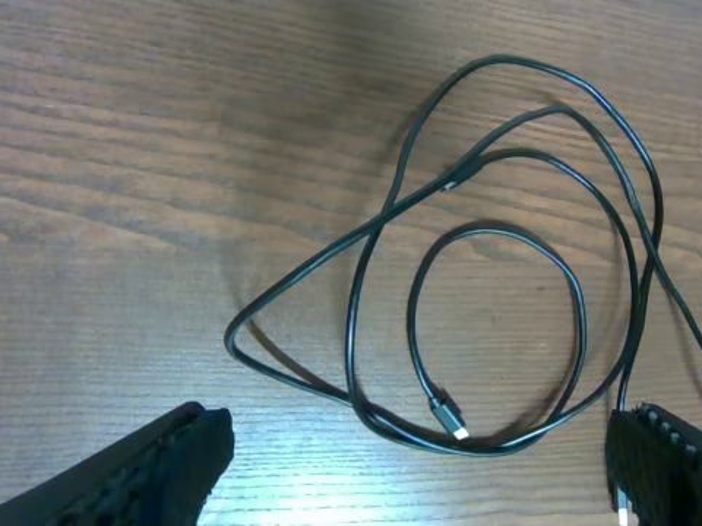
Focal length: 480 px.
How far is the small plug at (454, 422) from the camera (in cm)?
29.2
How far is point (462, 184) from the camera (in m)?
0.295
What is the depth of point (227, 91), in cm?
25.9
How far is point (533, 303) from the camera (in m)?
0.305
